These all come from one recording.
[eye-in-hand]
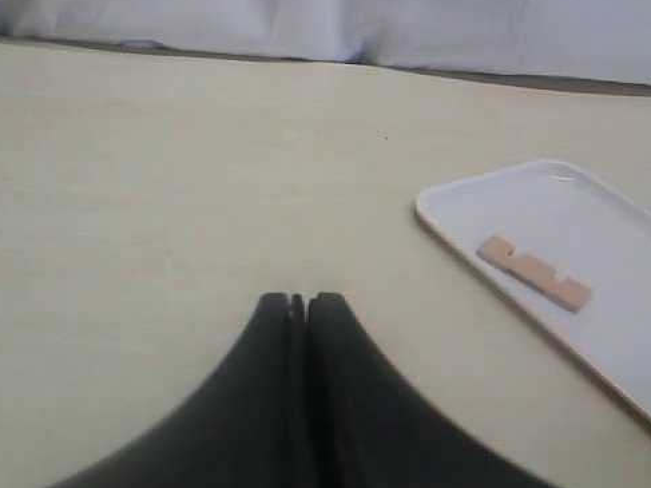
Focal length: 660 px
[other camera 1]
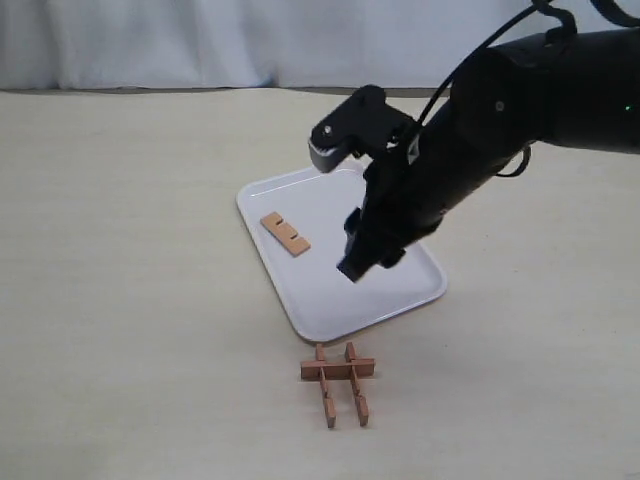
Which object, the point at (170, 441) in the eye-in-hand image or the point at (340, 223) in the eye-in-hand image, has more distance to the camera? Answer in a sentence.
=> My answer is the point at (340, 223) in the eye-in-hand image.
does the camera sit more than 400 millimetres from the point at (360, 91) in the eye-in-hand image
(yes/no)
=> Yes.
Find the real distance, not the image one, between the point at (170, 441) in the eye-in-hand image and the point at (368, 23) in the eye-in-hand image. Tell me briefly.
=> Around 656 millimetres.
